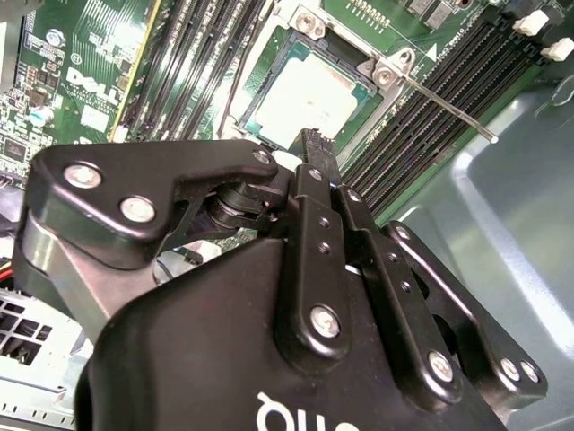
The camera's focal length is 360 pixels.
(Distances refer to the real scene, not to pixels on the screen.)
- point (385, 306)–point (17, 347) distance: 25 cm
- camera distance point (205, 101) minus point (396, 233): 6 cm
- point (385, 306) depth (from camera): 9 cm
- point (102, 164) vs point (213, 112) nearer camera: Point (102, 164)
- depth reading for point (473, 256): 17 cm
